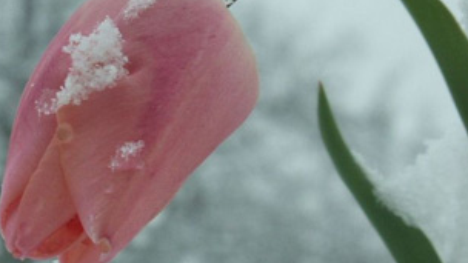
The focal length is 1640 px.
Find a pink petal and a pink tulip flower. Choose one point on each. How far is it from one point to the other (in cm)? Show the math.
Pink petal: at (157, 108), depth ≈ 26.8 cm
Pink tulip flower: at (119, 122), depth ≈ 26.6 cm
Gap in the image plane ≈ 0.7 cm
Depth gap = 26.8 - 26.6 = 0.2 cm
Total distance = sqrt(gap in the image plane^2 + depth gap^2) = sqrt(0.7^2 + 0.2^2) = 0.7 cm
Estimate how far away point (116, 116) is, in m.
0.27
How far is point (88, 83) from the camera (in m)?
0.27
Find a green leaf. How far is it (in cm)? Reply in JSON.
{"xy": [465, 96], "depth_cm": 32.2}
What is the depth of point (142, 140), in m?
0.27
